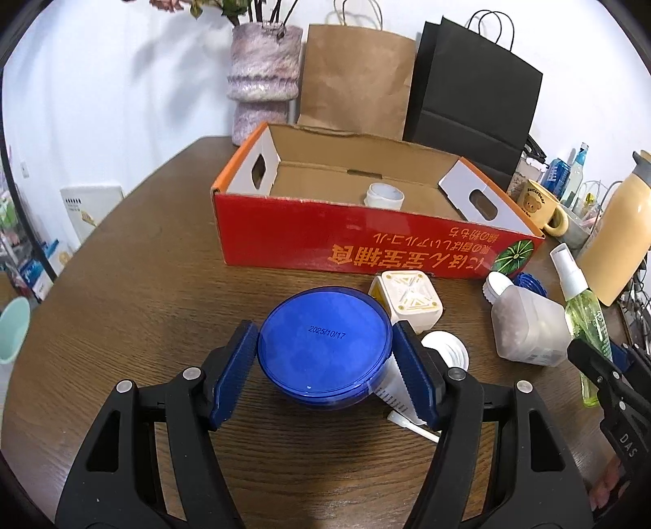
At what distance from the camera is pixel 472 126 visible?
1.164 feet

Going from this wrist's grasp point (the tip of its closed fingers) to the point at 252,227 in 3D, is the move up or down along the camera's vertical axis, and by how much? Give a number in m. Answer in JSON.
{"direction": "up", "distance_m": 0.056}

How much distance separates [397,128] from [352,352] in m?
0.434

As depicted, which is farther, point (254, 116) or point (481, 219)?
point (254, 116)

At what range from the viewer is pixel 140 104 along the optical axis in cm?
40.8

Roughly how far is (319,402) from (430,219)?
0.469 ft

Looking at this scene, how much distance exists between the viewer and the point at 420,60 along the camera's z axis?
1.078 ft

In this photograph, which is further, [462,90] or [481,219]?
[462,90]

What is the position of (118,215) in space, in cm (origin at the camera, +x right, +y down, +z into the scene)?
(-25.5, -5.3, 23.0)

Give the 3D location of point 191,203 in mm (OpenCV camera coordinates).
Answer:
(-156, -64, 262)

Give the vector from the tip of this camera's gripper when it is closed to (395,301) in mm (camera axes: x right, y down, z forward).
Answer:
(46, -7, 26)

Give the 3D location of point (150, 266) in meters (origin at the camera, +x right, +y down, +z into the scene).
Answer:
(-0.154, 0.008, 0.185)

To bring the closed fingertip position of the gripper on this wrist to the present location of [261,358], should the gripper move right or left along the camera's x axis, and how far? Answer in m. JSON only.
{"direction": "left", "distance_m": 0.028}

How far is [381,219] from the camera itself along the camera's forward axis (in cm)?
17.0

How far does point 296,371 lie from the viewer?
3.85 inches

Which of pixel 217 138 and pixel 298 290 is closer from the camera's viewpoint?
pixel 298 290

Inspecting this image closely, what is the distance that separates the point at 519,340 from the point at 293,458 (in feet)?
0.560

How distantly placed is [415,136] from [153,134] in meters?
0.607

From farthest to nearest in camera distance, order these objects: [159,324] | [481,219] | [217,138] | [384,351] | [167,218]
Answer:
1. [217,138]
2. [481,219]
3. [167,218]
4. [159,324]
5. [384,351]

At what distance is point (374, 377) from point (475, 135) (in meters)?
0.468

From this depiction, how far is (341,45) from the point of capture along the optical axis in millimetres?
326

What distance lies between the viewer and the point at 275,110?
0.377 meters

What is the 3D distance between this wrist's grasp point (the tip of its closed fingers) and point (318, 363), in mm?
33

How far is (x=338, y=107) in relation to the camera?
397 mm

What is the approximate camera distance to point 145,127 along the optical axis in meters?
0.452

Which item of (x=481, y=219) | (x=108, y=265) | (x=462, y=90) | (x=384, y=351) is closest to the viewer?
(x=384, y=351)

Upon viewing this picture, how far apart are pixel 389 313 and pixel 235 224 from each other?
121 millimetres
